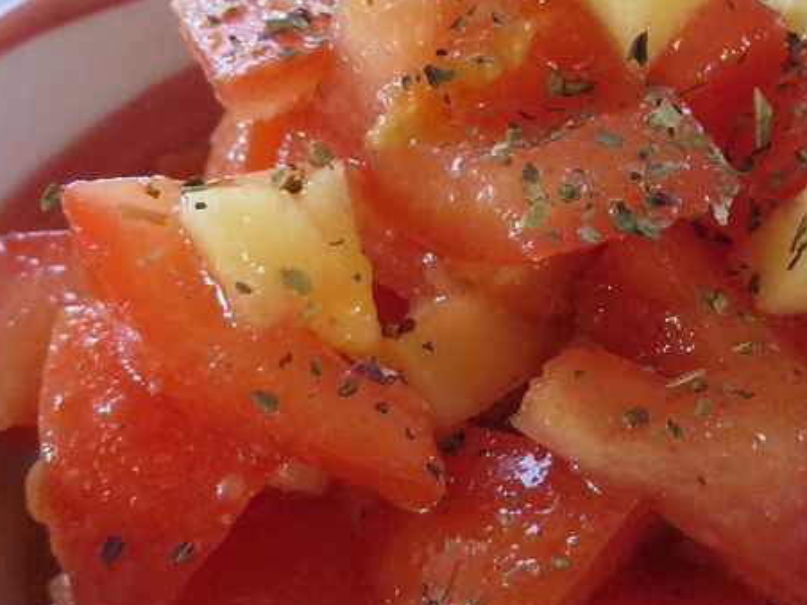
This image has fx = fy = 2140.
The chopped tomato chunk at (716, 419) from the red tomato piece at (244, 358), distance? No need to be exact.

0.04 m.

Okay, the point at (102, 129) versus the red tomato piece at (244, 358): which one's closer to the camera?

The red tomato piece at (244, 358).

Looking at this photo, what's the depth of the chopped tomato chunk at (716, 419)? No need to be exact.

0.16 m.

